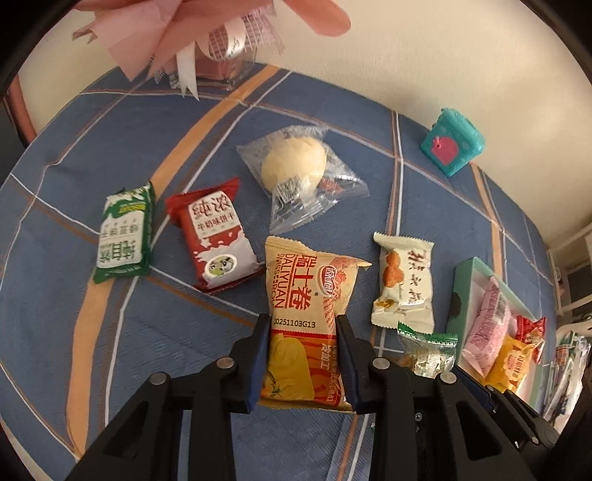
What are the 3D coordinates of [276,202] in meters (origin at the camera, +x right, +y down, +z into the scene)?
(-0.017, -0.042, 0.160)

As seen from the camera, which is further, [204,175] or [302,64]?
[302,64]

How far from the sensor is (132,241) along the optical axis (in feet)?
0.422

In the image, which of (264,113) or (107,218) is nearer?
(107,218)

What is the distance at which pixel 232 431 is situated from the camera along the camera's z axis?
0.122 metres

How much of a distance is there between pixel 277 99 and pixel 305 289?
27.2cm

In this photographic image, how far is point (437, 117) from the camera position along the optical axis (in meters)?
0.307

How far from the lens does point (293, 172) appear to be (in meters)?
0.154

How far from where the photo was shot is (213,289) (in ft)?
0.471

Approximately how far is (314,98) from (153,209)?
0.266m

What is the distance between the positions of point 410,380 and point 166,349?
0.150m

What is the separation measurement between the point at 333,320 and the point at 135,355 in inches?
5.59

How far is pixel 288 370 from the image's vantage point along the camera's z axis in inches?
3.84

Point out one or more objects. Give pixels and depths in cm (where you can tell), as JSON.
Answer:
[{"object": "green packet", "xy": [124, 233], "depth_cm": 12.8}, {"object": "orange snack bag", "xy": [309, 292], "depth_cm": 11.3}, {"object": "clear-wrapped bun", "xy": [296, 167]}, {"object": "red packet", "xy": [215, 241], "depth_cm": 14.4}]

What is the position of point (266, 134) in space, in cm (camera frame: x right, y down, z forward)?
(-3.6, -13.7, 21.9)

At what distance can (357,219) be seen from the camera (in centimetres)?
20.6

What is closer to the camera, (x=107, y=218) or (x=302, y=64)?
(x=107, y=218)

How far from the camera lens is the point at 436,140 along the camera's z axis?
0.263 metres
